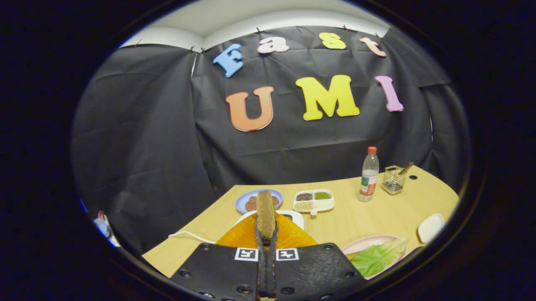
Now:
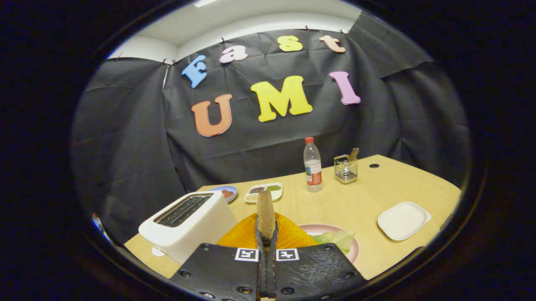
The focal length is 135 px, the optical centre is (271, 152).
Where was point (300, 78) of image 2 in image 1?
[348, 78]
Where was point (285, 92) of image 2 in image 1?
[333, 91]
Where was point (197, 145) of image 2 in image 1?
[231, 140]
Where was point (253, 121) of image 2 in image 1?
[296, 118]
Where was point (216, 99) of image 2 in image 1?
[255, 91]
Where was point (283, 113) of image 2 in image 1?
[330, 114]
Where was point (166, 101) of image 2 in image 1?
[196, 90]
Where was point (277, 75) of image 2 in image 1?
[324, 72]
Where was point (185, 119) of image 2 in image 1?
[218, 110]
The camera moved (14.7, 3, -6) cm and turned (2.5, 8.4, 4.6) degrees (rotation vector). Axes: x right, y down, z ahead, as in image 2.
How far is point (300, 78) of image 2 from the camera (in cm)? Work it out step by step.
Match in image 1: (348, 78)
Lens distortion: too large to triangulate
Depth ≈ 79.1 cm
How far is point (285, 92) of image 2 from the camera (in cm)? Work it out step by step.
Match in image 1: (333, 91)
Lens distortion: too large to triangulate
Depth ≈ 81.5 cm
